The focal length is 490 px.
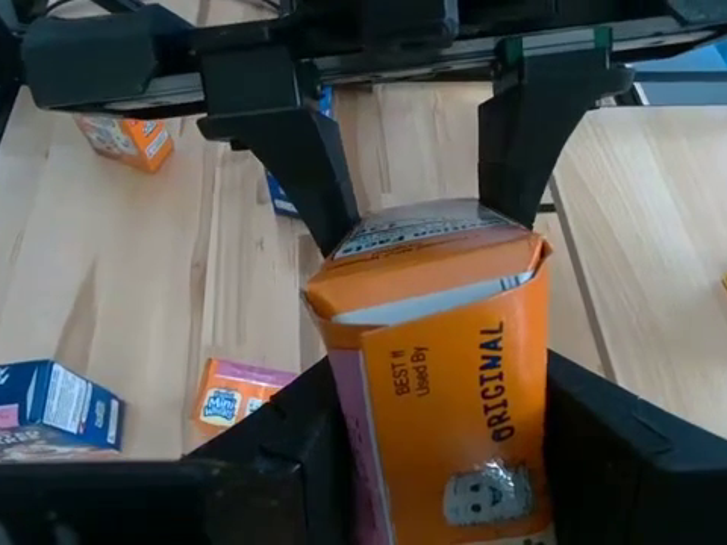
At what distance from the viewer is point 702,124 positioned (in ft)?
1.295

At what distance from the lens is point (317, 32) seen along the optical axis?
0.407 feet

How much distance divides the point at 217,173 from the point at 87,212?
0.133 meters

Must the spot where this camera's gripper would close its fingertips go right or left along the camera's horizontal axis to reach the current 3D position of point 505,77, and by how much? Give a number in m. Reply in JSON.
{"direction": "right", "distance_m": 0.021}

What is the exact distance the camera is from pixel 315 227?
0.464 feet

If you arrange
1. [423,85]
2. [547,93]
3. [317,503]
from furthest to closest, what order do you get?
[423,85] → [547,93] → [317,503]

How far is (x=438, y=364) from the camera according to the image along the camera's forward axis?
0.230 feet

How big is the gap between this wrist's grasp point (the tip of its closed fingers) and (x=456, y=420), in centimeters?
3.6

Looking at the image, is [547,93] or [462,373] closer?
[462,373]

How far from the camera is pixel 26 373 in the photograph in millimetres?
311

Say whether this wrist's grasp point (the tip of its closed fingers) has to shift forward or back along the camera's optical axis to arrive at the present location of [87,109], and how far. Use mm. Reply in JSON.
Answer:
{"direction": "forward", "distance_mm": 20}

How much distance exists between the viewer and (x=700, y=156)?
0.378m

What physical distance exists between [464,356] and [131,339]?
1.460 feet

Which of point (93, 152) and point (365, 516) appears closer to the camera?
point (365, 516)

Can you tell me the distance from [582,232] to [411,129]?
0.296 m

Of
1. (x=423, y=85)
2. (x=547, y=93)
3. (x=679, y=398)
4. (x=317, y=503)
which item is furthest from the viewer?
(x=423, y=85)

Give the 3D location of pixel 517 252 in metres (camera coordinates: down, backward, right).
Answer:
(-0.003, -0.071, 0.023)

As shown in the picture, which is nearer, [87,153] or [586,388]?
[586,388]

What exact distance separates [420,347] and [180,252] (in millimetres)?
467

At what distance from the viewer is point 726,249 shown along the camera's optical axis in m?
0.337

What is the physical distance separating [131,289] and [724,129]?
54.8 cm

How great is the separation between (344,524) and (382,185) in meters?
0.480

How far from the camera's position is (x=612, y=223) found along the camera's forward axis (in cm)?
34.6

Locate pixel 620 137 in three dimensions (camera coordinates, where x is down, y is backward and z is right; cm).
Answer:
(-11.1, -38.6, 21.0)

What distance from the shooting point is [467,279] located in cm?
7.0

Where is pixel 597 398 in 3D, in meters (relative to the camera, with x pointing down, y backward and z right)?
(0.019, -0.071, 0.035)

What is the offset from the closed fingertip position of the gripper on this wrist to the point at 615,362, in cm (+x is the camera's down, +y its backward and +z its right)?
(3.8, -18.8, 14.0)
